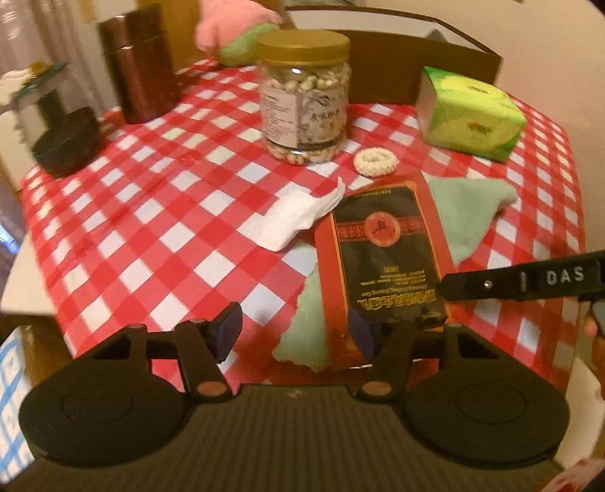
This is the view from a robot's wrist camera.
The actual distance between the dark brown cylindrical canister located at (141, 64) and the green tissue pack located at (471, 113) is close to 46 cm.
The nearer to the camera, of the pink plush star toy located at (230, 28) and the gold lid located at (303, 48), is the gold lid.
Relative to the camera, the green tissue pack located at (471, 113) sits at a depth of 27 cm.
